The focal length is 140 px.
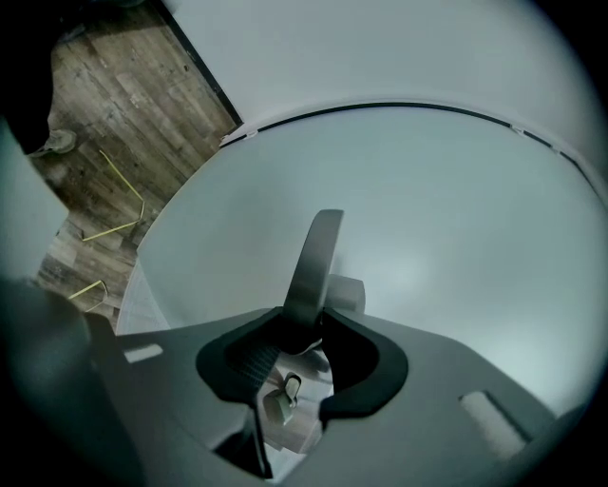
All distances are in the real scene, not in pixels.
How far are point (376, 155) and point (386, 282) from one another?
0.262m

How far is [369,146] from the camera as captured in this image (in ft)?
0.936

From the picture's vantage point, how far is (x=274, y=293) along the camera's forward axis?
0.192 meters

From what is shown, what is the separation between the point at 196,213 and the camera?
41.6cm

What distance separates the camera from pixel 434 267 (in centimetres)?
13.0

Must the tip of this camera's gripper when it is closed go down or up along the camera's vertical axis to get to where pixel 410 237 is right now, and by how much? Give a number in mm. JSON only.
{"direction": "up", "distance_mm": 56}

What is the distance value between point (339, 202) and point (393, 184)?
0.098m

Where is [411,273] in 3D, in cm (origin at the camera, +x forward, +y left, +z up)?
(13.8, -12.1, -3.8)

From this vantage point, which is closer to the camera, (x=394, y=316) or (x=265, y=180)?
(x=394, y=316)

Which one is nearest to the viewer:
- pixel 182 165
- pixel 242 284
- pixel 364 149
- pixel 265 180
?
pixel 242 284

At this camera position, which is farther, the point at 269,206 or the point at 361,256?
the point at 269,206

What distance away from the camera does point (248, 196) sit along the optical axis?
1.130 feet

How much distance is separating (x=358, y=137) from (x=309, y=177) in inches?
7.67

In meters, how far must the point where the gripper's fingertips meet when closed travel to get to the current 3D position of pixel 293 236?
0.137

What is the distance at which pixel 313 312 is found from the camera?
79mm

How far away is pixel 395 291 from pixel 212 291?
0.288 m

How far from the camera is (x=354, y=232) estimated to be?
0.190 m

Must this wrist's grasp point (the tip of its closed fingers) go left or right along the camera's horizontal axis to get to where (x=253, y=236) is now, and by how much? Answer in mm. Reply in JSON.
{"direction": "left", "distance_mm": 92}

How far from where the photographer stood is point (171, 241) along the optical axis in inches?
15.37

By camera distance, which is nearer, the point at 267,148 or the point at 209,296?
the point at 209,296

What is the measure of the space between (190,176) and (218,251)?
766 mm

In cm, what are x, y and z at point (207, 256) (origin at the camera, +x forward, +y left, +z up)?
(28.5, 21.7, -3.7)

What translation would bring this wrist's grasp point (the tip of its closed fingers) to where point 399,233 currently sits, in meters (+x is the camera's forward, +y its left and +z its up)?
(0.060, -0.129, 0.061)

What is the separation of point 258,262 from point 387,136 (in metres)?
0.418

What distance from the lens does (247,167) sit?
1.462ft

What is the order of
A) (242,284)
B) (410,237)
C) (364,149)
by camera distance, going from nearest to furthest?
1. (410,237)
2. (242,284)
3. (364,149)

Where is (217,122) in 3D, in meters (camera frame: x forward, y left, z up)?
(0.688, 0.569, 0.764)
